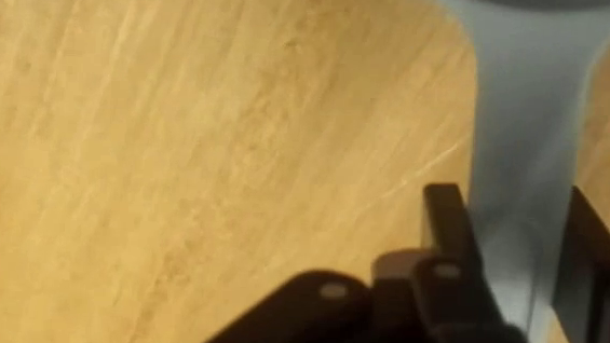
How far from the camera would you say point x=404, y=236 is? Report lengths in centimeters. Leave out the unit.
22.5
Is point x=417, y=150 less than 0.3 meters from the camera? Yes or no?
yes
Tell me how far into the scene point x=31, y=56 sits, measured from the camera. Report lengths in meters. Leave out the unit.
0.210
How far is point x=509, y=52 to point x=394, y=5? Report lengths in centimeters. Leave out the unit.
7.1
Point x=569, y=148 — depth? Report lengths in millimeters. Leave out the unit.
139
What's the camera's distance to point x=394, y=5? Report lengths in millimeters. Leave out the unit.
197
